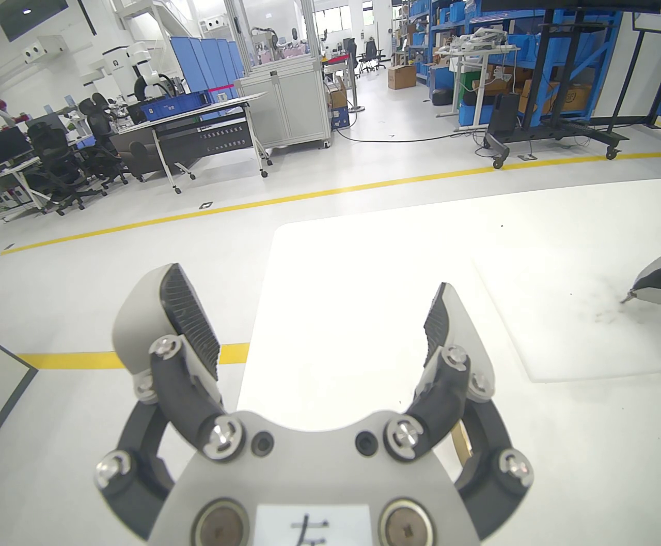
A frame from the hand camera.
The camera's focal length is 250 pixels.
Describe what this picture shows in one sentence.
An open two-fingered gripper is held over a mostly bare white table in a bright workshop with desks, chairs and shelves in the background.
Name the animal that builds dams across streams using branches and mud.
Beaver
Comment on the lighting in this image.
Bright and even, slightly washed out
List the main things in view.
Gripper, white table, thin white mat, yellow floor lines, desks, office chairs, blue shelving, cardboard boxes, wheeled stand
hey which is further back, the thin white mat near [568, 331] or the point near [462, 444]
the thin white mat
